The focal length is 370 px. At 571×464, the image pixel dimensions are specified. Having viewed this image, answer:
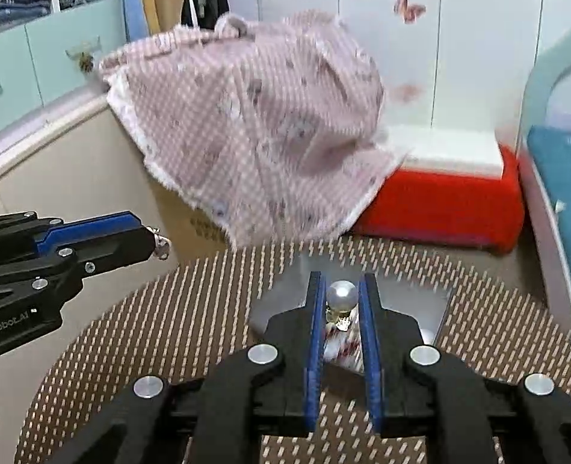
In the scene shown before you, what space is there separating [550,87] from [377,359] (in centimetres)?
150.9

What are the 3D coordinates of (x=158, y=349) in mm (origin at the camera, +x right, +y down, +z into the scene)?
(-133, 123, 357)

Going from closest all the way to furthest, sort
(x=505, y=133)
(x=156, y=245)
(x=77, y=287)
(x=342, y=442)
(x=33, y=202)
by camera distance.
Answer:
(x=77, y=287), (x=156, y=245), (x=342, y=442), (x=33, y=202), (x=505, y=133)

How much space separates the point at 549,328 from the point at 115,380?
0.437 metres

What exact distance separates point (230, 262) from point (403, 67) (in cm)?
121.3

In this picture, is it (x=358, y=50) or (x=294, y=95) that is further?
(x=358, y=50)

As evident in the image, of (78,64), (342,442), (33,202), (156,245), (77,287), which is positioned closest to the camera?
(77,287)

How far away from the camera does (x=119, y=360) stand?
0.348 metres

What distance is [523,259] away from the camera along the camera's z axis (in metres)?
1.241

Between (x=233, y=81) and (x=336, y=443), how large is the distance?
745 mm

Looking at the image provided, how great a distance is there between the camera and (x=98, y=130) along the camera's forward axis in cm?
93.8

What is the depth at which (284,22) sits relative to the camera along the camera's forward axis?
1145 mm

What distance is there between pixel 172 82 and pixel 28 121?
435mm

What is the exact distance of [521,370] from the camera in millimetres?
271

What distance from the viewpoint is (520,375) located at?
0.877 feet

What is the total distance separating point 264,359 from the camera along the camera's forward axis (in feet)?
0.267

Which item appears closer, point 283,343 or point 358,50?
point 283,343

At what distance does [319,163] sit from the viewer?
1.195 meters

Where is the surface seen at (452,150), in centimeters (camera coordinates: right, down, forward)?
(60.0, -28.9, 122.7)

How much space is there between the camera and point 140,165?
1.117 metres

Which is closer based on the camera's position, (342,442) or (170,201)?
(342,442)

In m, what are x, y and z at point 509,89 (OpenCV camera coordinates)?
(0.864, -0.545, 1.181)

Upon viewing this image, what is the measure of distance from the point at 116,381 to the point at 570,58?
1594 mm
